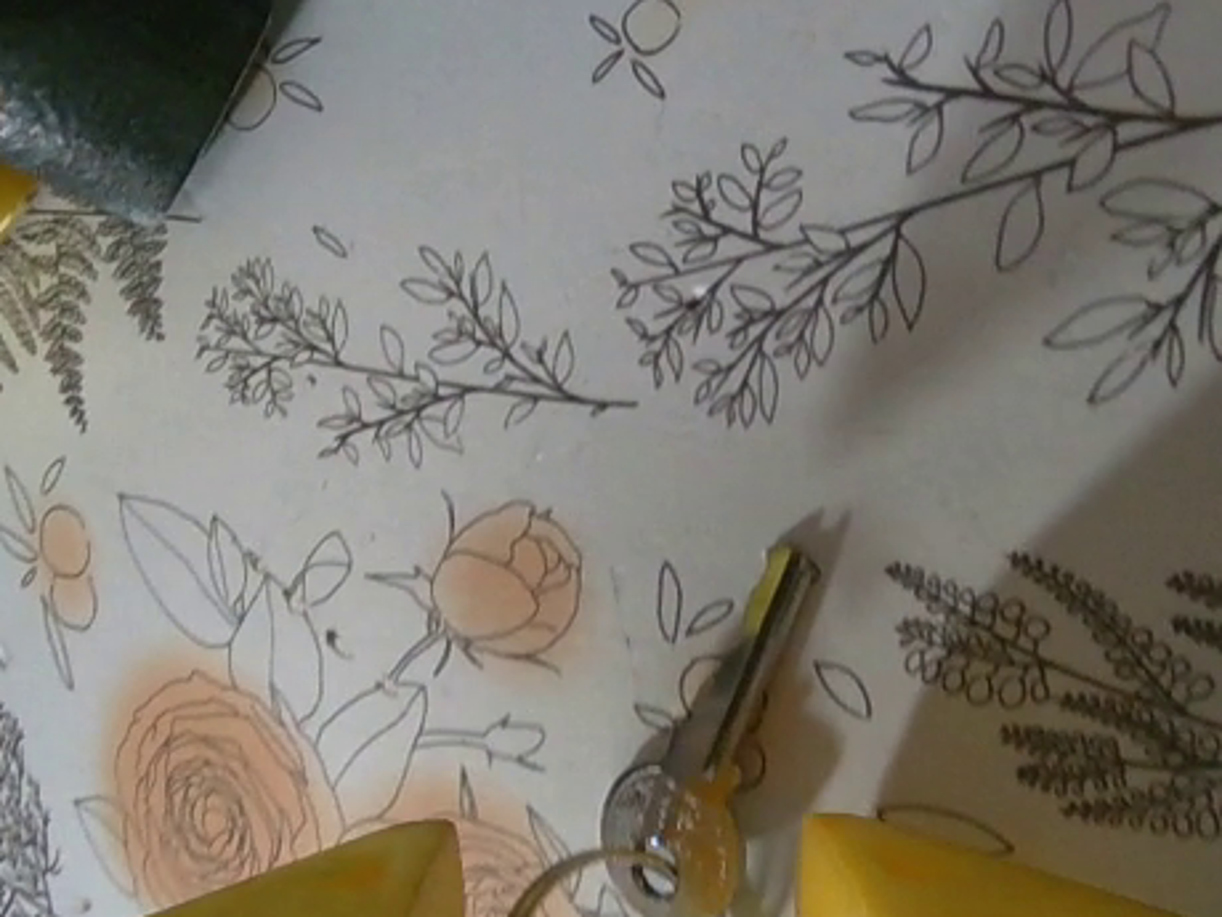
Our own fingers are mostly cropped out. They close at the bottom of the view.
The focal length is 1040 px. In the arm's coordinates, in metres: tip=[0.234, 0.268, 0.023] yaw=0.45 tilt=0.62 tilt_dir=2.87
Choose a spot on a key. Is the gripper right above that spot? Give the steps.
Key: at (723, 703)
Spot straight below the gripper: (668, 843)
Gap right in the picture ≈ 0.004 m
Gap up in the picture ≈ 0.013 m
Picture right, in the arm's axes = (cos(yaw), sin(yaw)) = (cos(0.45), sin(0.45)) = (0.900, 0.435)
Picture up, in the arm's axes = (-sin(yaw), cos(yaw)) = (-0.435, 0.900)
Move = gap right · picture right + gap up · picture up = 0.004 · (0.900, 0.435) + 0.013 · (-0.435, 0.900) = (-0.002, 0.013) m
Goal = tip + move = (0.234, 0.268) + (-0.002, 0.013) = (0.232, 0.281) m
Distance to move = √((-0.002)² + 0.013²) = 0.013 m
Lined up (within 0.02 m)? 0.013 < 0.02, so yes
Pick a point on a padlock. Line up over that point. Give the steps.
Padlock: at (102, 6)
Spot straight below the gripper: (668, 843)
Gap right in the picture ≈ -0.052 m
Gap up in the picture ≈ 0.083 m
Picture right, in the arm's axes = (cos(yaw), sin(yaw)) = (cos(0.45), sin(0.45)) = (0.900, 0.435)
Picture up, in the arm's axes = (-sin(yaw), cos(yaw)) = (-0.435, 0.900)
Move = gap right · picture right + gap up · picture up = -0.052 · (0.900, 0.435) + 0.083 · (-0.435, 0.900) = (-0.083, 0.052) m
Goal = tip + move = (0.234, 0.268) + (-0.083, 0.052) = (0.151, 0.320) m
Distance to move = √((-0.083)² + 0.052²) = 0.098 m
Lined up to begin with (within 0.02 m)? 0.098 ≥ 0.02, so no
